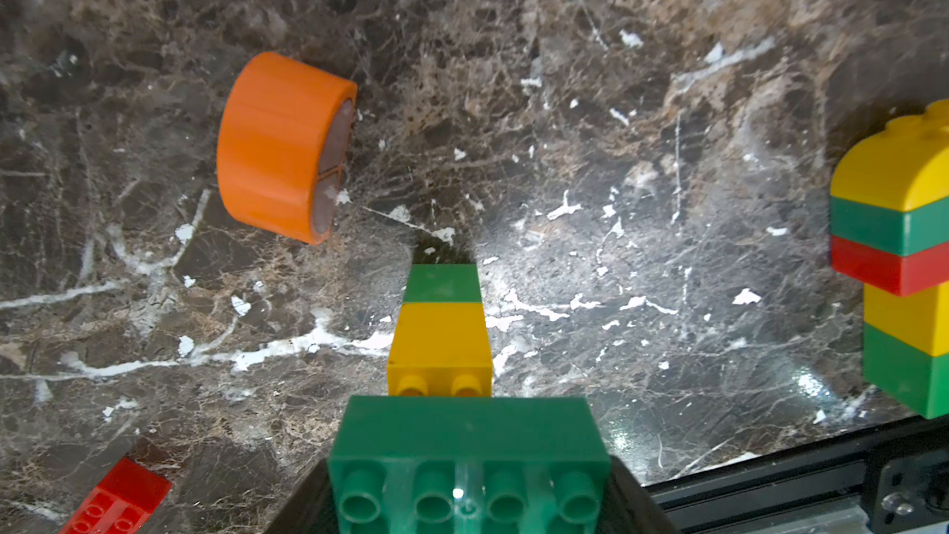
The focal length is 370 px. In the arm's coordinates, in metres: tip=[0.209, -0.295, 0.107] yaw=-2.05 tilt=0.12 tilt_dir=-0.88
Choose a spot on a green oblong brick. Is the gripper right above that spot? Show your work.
Green oblong brick: at (437, 282)
Where the gripper would land: (464, 479)
Gap right in the image ≈ -0.008 m
Gap up in the image ≈ 0.022 m
Image right, in the arm's axes = (cos(yaw), sin(yaw)) = (cos(-2.05), sin(-2.05)) = (-0.461, -0.887)
Image up, in the arm's axes = (-sin(yaw), cos(yaw)) = (0.887, -0.461)
Move = gap right × image right + gap up × image up = -0.008 × (-0.461, -0.887) + 0.022 × (0.887, -0.461) = (0.023, -0.003) m
Target = tip + move = (0.209, -0.295) + (0.023, -0.003) = (0.232, -0.298) m
Length of the move = √(0.023² + (-0.003)²) = 0.023 m
Lined up (within 0.02 m)? 0.023 ≥ 0.02, so no
